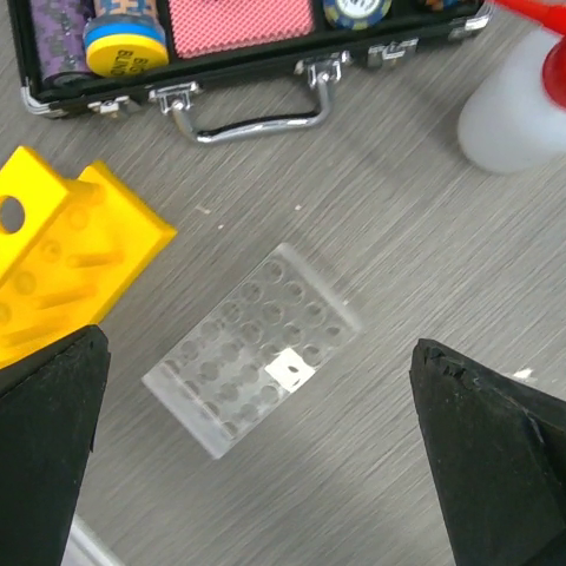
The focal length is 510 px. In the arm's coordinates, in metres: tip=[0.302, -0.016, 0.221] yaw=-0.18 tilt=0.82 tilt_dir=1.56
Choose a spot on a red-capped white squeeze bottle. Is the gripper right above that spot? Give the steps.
Red-capped white squeeze bottle: pixel (551, 100)
Where the gripper would land: (313, 293)
Offset right in the image ≈ 0.111 m
Offset up in the image ≈ 0.092 m
Image right, in the arm's axes = (cos(yaw), sin(yaw)) = (cos(-0.18), sin(-0.18)) = (0.984, -0.179)
Image up, in the arm's axes = (-sin(yaw), cos(yaw)) = (0.179, 0.984)
Move = offset right × image right + offset up × image up = 0.111 × (0.984, -0.179) + 0.092 × (0.179, 0.984) = (0.126, 0.071) m
Goal = tip + move = (0.302, -0.016) + (0.126, 0.071) = (0.428, 0.055) m
Distance to move = √(0.126² + 0.071²) = 0.145 m
Lined up (within 0.02 m)? 0.145 ≥ 0.02, so no
